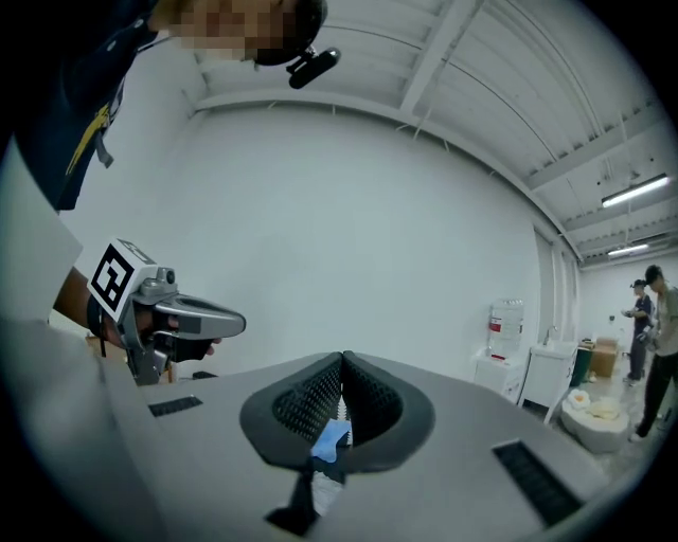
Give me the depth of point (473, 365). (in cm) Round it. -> Approximately 91 cm.
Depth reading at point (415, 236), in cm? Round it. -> Approximately 107 cm.
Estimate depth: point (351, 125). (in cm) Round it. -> Approximately 128 cm.
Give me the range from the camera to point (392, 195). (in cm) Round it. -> Approximately 113 cm.
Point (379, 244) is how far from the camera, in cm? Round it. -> Approximately 102 cm.
